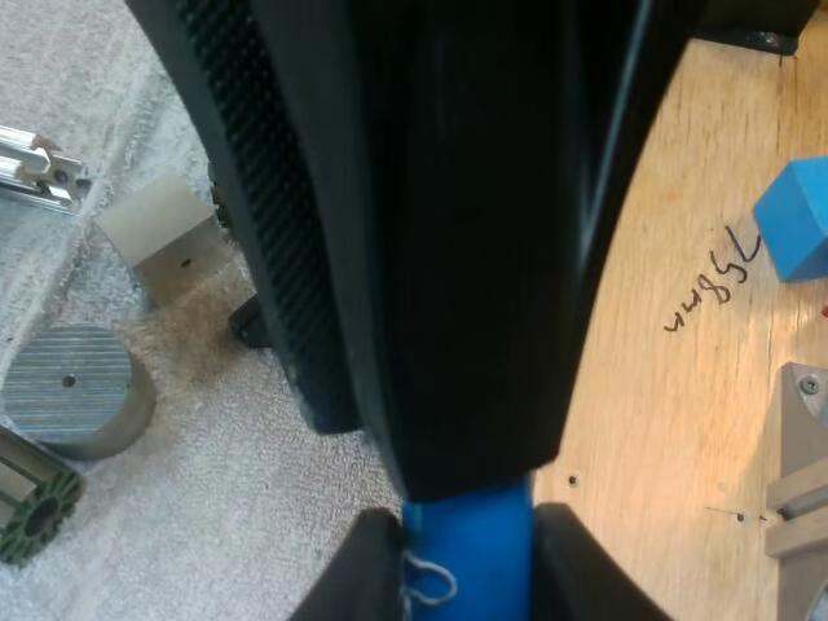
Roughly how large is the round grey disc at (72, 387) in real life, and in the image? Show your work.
True span ≈ 5.3 cm
Endpoints: (31, 343), (126, 446)
Span in the image = √((126 − 31)² + (446 − 343)²) = 140 px
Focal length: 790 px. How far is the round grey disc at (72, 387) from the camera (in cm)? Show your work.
Distance from the camera = focal length × true span / span in the image = 790 × 5.3 / 140 = 29.9 cm
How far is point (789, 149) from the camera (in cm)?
38.0
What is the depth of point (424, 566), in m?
0.083
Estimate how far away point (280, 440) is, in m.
0.320
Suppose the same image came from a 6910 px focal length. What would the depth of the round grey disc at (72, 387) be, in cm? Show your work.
Distance from the camera = focal length × true span / span in the image = 6910 × 5.3 / 140 = 261.6 cm
